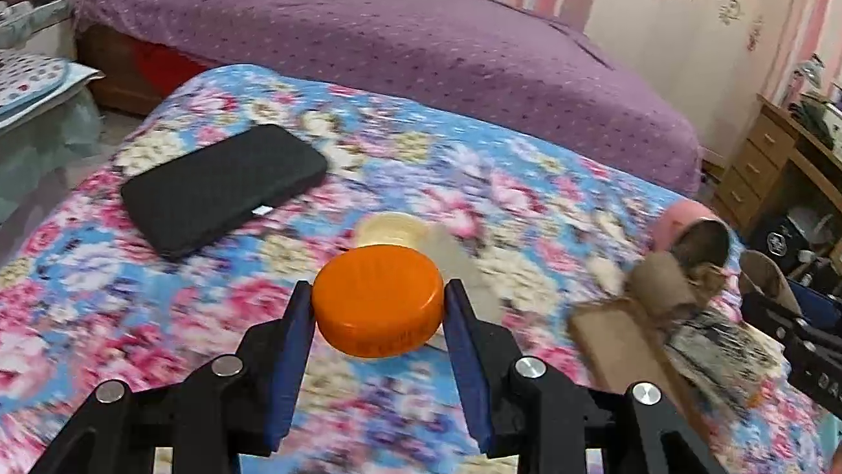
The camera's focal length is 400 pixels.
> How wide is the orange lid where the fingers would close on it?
About 3.6 cm.
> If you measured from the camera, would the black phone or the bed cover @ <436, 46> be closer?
The black phone.
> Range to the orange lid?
About 11.0 cm.
